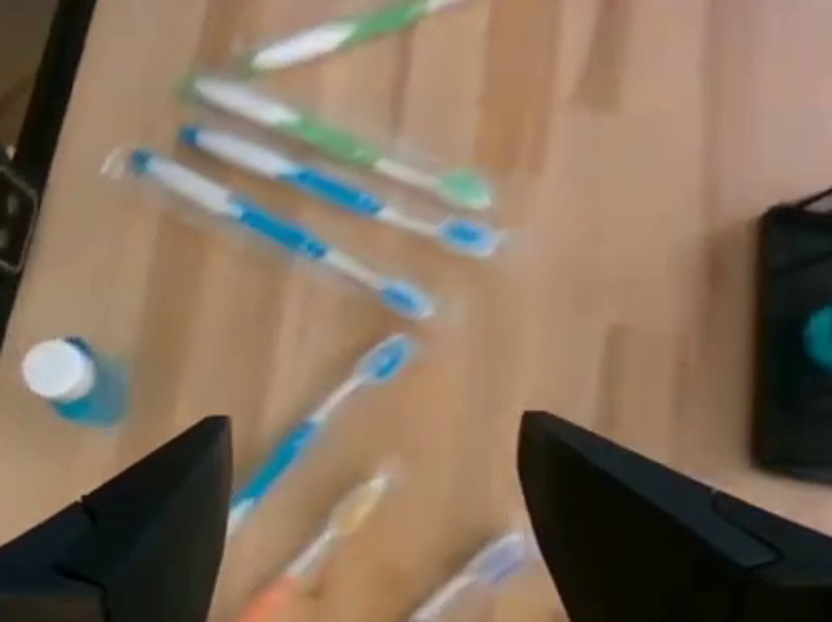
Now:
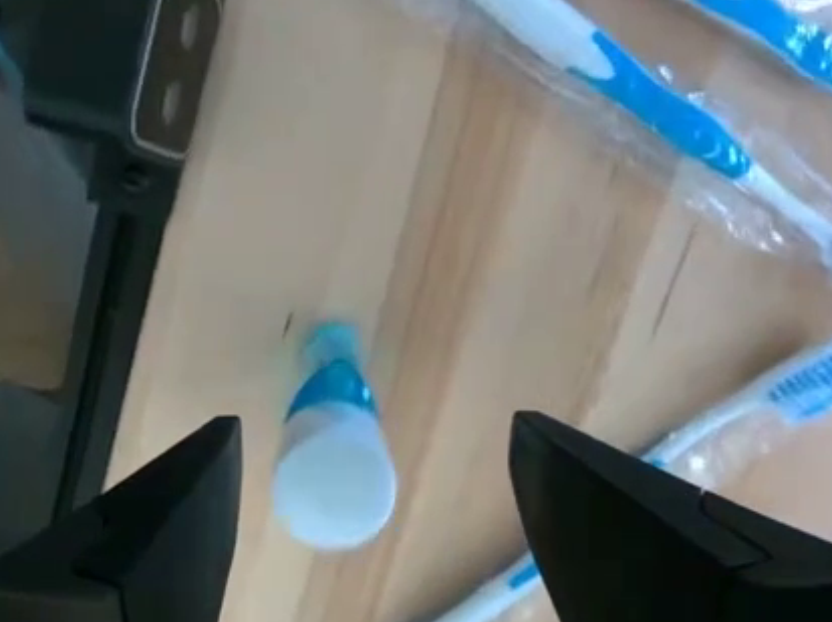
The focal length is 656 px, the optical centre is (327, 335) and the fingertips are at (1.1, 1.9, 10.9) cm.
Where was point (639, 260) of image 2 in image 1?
[283, 307]
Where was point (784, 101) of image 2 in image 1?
[346, 224]
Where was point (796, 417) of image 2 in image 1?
[380, 379]
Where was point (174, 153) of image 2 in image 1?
[5, 265]
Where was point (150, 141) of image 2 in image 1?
out of view
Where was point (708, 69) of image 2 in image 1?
[298, 209]
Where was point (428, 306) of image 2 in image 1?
[163, 345]
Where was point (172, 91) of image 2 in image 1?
[2, 233]
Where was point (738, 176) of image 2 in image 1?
[321, 256]
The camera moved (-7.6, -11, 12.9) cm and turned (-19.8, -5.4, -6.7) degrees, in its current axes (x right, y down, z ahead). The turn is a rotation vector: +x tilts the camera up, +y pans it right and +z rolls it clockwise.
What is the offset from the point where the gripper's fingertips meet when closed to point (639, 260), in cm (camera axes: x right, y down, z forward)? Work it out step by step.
Same point in image 1: (283, 307)
Lens distortion: small
Corrected for the turn = (283, 307) rotated by (19.8, 5.4, 6.7) degrees = (362, 66)
Parallax in x = 362 - 639 = -277 px
Pixels from centre = 362 - 327 = 35 px
Depth = (focal length * move right - pixels from centre * move ahead) / parallax = (656 * (-7.6) - 35 * 12.9) / (-277) = (-4985.6 - 451.5) / (-277) = -5437.1 / (-277) = 19.6 cm
Right of the camera = (x - centre x) * depth / focal length = (639 - 327) * 19.6 / 656 = 9.3 cm
Down from the camera = (y - centre y) * depth / focal length = (260 - 335) * 19.6 / 656 = -2.2 cm
From the fingertips = (right, down, depth) - fingertips = (9.3, -2.2, 19.6) - (1.1, 1.9, 10.9) = (8.2, -4.1, 8.7) cm
Would the fingertips close on that exact spot? no
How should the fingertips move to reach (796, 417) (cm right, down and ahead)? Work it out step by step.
Same point in image 1: (380, 379)
Lens distortion: small
Corrected for the turn = (380, 379) rotated by (19.8, 5.4, 6.7) degrees = (454, 157)
Parallax in x = 454 - 796 = -342 px
Pixels from centre = 454 - 327 = 127 px
Depth = (focal length * move right - pixels from centre * move ahead) / parallax = (656 * (-7.6) - 127 * 12.9) / (-342) = (-4985.6 - 1638.3) / (-342) = -6623.9 / (-342) = 19.4 cm
Right of the camera ≈ 14.1 cm
Down from the camera ≈ 2.5 cm
From the fingertips = (right, down, depth) - fingertips = (14.1, 2.5, 19.4) - (1.1, 1.9, 10.9) = (13.0, 0.6, 8.5) cm
Would the fingertips close on that exact spot? no
